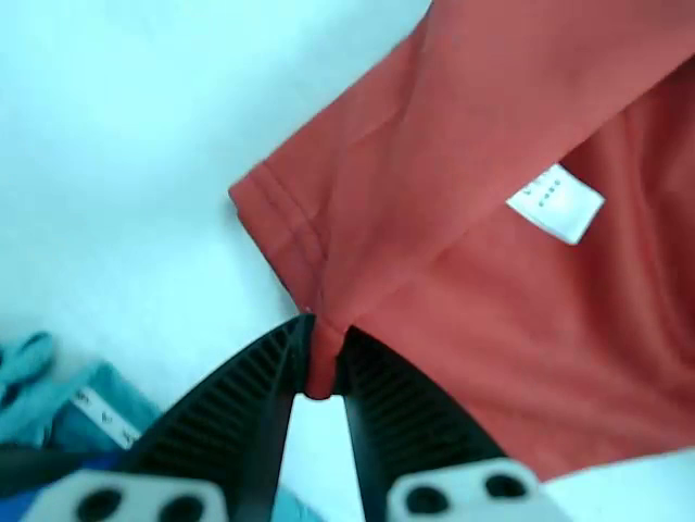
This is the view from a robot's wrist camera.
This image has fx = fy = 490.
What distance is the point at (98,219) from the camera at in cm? Approximately 20 centimeters
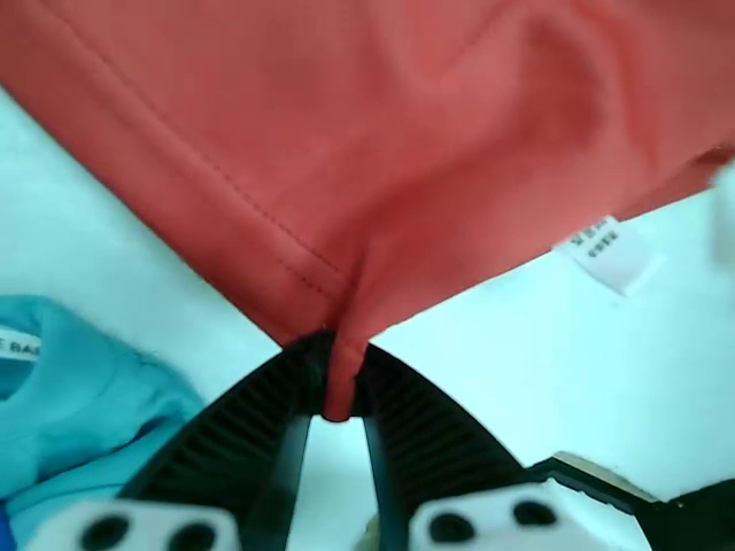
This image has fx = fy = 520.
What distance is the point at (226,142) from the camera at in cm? Approximately 13 centimeters
